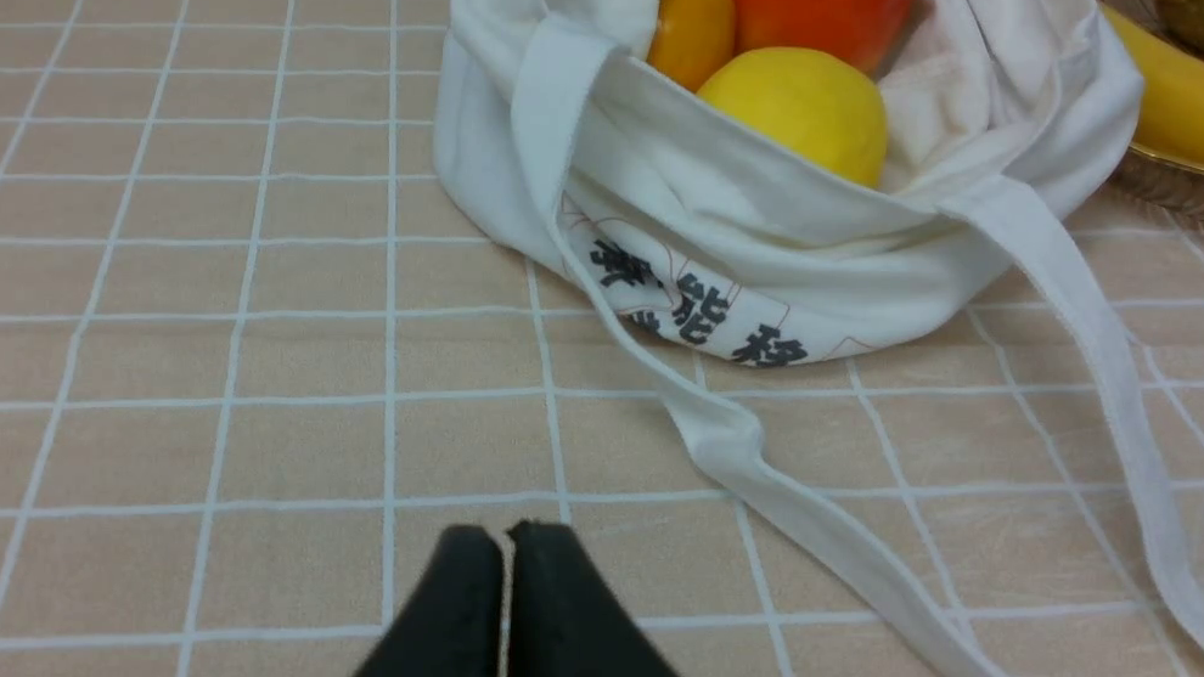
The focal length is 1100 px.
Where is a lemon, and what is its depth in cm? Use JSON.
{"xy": [792, 92], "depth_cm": 33.2}
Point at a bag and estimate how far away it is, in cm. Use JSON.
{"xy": [776, 266], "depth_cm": 30.1}
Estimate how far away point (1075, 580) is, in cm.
28.2
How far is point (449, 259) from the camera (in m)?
0.37
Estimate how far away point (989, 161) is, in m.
0.33
